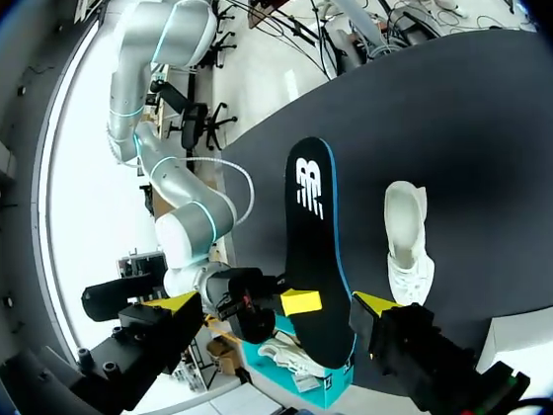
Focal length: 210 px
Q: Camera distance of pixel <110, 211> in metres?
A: 2.22
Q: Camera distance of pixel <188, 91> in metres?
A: 3.29
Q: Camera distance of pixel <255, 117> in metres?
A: 2.03
